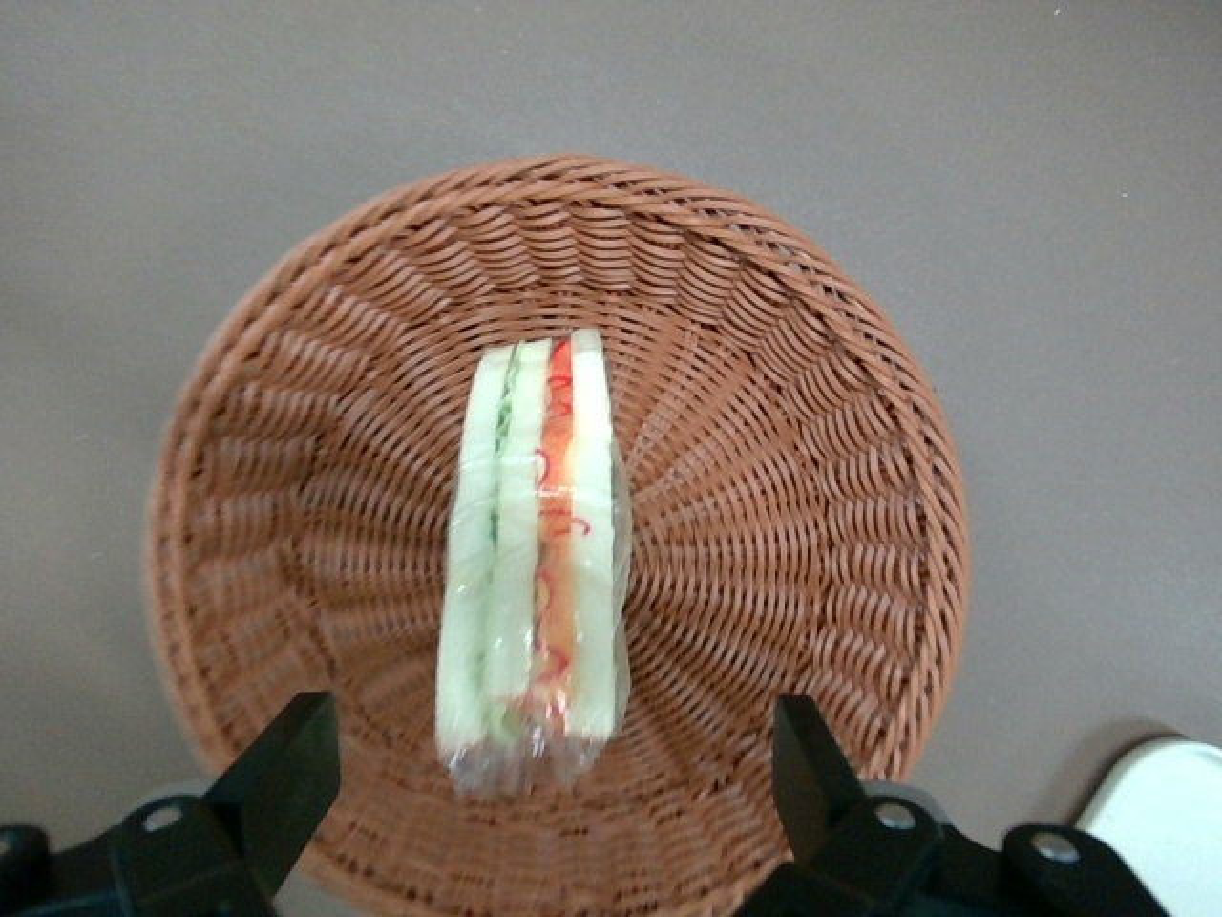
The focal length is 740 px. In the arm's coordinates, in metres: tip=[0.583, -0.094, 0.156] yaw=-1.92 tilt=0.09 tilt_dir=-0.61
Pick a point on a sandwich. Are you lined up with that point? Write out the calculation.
Sandwich: pixel (531, 566)
Where the gripper would land: (566, 657)
Offset right in the image ≈ -0.011 m
Offset up in the image ≈ 0.022 m
Image right, in the arm's axes = (cos(yaw), sin(yaw)) = (cos(-1.92), sin(-1.92)) = (-0.342, -0.940)
Image up, in the arm's axes = (-sin(yaw), cos(yaw)) = (0.940, -0.342)
Move = offset right * image right + offset up * image up = -0.011 * (-0.342, -0.940) + 0.022 * (0.940, -0.342) = (0.024, 0.003) m
New position = tip + move = (0.583, -0.094) + (0.024, 0.003) = (0.607, -0.091) m
Distance to move = sqrt(0.024^2 + 0.003^2) = 0.024 m
Lined up (within 0.02 m)? 0.024 >= 0.02, so no
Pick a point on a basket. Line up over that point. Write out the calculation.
Basket: pixel (802, 440)
Where the gripper would land: (566, 657)
Offset right in the image ≈ 0.094 m
Offset up in the image ≈ 0.052 m
Image right, in the arm's axes = (cos(yaw), sin(yaw)) = (cos(-1.92), sin(-1.92)) = (-0.342, -0.940)
Image up, in the arm's axes = (-sin(yaw), cos(yaw)) = (0.940, -0.342)
Move = offset right * image right + offset up * image up = 0.094 * (-0.342, -0.940) + 0.052 * (0.940, -0.342) = (0.017, -0.106) m
New position = tip + move = (0.583, -0.094) + (0.017, -0.106) = (0.600, -0.200) m
Distance to move = sqrt(0.017^2 + (-0.106)^2) = 0.107 m
Already lined up (within 0.02 m)? 0.107 >= 0.02, so no
